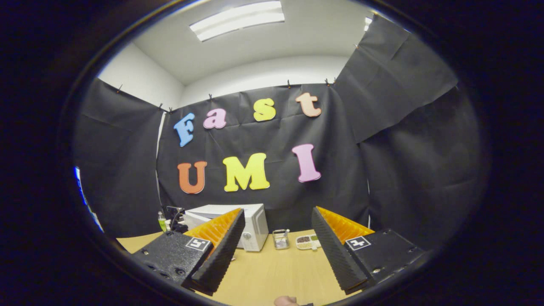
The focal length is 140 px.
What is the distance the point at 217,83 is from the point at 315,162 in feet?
6.811

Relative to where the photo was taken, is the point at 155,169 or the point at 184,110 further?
the point at 184,110

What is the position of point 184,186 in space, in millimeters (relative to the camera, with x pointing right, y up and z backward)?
(-757, -294, -972)

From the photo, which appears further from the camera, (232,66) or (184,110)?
(232,66)

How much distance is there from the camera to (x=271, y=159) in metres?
1.005

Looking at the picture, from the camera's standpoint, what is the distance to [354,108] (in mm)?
892

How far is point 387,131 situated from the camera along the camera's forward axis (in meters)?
0.592

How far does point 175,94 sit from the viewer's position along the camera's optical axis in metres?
1.826

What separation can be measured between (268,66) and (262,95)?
1.261 meters

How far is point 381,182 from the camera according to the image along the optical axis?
689mm

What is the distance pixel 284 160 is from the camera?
0.982 metres

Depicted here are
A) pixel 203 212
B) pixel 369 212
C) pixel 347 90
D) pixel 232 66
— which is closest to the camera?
pixel 203 212

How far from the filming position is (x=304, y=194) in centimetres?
89.9

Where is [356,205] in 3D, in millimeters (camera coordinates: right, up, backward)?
(630, -427, -834)

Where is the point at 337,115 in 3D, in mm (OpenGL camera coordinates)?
(555, 397, -1041)

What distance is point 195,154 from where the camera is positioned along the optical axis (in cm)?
105.0

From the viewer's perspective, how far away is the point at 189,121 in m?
1.130

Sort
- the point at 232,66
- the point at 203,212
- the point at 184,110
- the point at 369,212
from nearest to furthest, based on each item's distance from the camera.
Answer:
the point at 203,212, the point at 369,212, the point at 184,110, the point at 232,66

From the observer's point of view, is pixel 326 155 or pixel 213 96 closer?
pixel 326 155

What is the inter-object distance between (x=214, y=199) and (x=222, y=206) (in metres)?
0.166

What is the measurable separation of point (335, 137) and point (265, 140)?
1.810ft

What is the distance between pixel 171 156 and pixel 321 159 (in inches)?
52.22

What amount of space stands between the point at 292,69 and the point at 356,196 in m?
2.149
